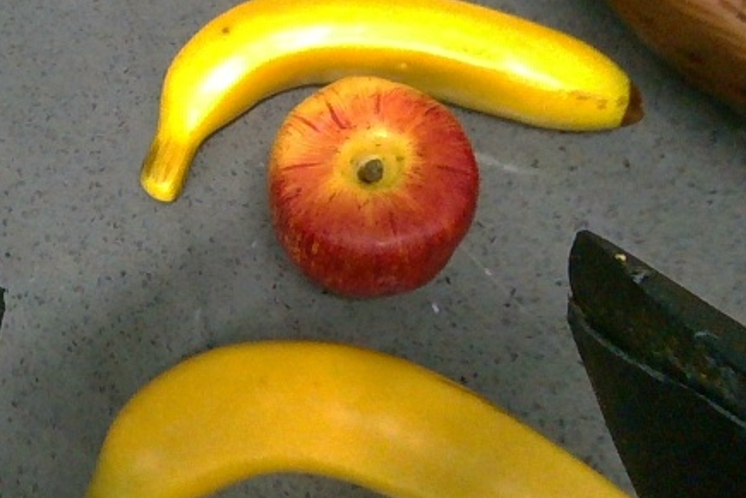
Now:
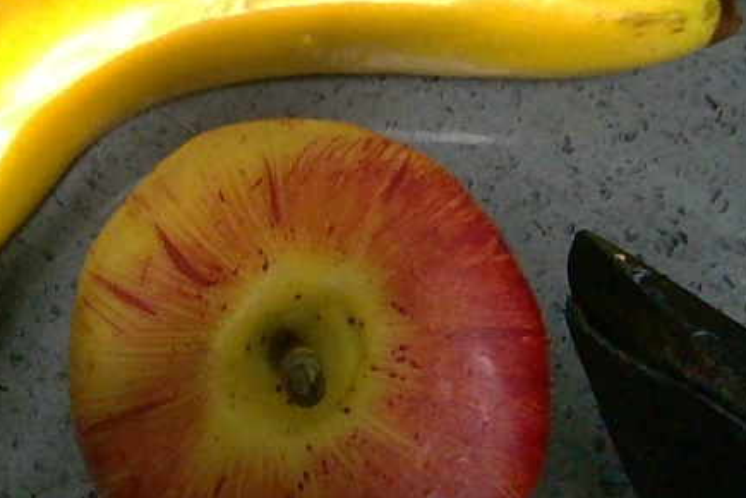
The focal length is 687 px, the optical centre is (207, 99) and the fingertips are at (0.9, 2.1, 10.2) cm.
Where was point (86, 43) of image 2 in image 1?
[291, 37]
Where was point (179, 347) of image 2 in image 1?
[326, 147]
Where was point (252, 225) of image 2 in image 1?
[367, 110]
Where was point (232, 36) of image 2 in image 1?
[365, 53]
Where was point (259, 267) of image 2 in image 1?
[365, 127]
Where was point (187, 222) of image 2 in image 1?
[340, 102]
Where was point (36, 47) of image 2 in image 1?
[267, 31]
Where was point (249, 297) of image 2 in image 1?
[358, 137]
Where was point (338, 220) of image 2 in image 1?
[402, 117]
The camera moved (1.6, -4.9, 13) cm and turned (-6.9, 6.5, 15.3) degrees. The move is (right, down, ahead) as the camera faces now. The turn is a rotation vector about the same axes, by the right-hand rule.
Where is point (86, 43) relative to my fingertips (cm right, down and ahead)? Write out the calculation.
Same point in image 1: (291, 37)
Lens distortion: small
With the camera's turn undone = (291, 37) rotated by (6.9, -6.5, -15.3) degrees = (184, -56)
Shift in y = -56 − 43 = -99 px
Pixels from centre = -56 − 99 = -155 px
Depth = (focal length × move down − pixels from centre × move ahead) / shift = (687 × (-4.9) − (-155) × 13) / (-99) = (-3366.3 − (-2015)) / (-99) = -1351.3 / (-99) = 13.6 cm
Right of the camera = (x − centre x) × depth / focal length = (86 − 207) × 13.6 / 687 = -2.4 cm
Down from the camera = (y − centre y) × depth / focal length = (43 − 99) × 13.6 / 687 = -1.1 cm
Offset = (right, down, depth) − fingertips = (-2.4, -1.1, 13.6) − (0.9, 2.1, 10.2) = (-3.3, -3.2, 3.4) cm
Between the fingers? no
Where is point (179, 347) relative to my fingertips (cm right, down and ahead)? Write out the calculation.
Same point in image 1: (326, 147)
Lens distortion: small
With the camera's turn undone = (326, 147) rotated by (6.9, -6.5, -15.3) degrees = (245, 43)
Shift in y = 43 − 347 = -304 px
Pixels from centre = 43 − 99 = -56 px
Depth = (focal length × move down − pixels from centre × move ahead) / shift = (687 × (-4.9) − (-56) × 13) / (-304) = (-3366.3 − (-728)) / (-304) = -2638.3 / (-304) = 8.7 cm
Right of the camera = (x − centre x) × depth / focal length = (179 − 207) × 8.7 / 687 = -0.4 cm
Down from the camera = (y − centre y) × depth / focal length = (347 − 99) × 8.7 / 687 = 3.1 cm
Offset = (right, down, depth) − fingertips = (-0.4, 3.1, 8.7) − (0.9, 2.1, 10.2) = (-1.3, 1.0, -1.5) cm
Between the fingers? yes
